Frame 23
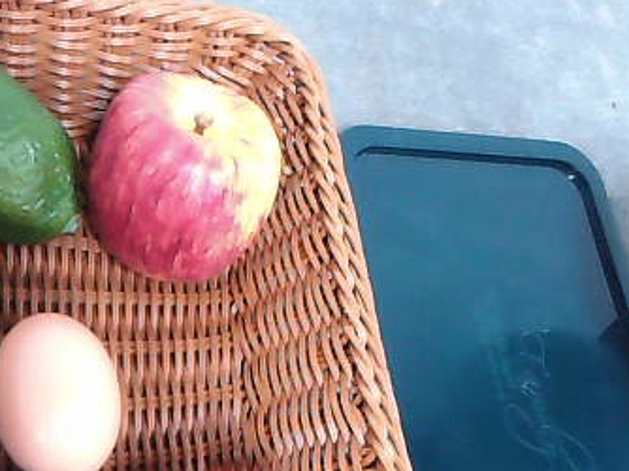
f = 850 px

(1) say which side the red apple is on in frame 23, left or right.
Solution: left
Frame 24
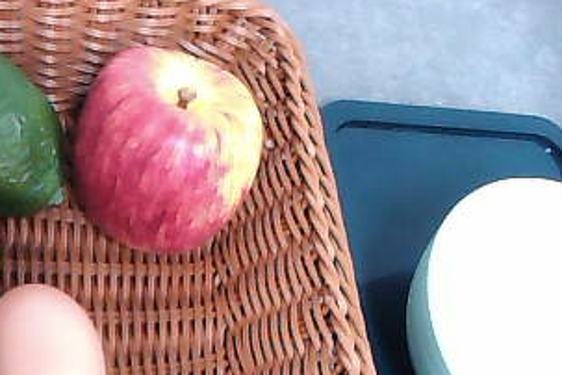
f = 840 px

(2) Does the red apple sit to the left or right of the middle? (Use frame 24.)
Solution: left
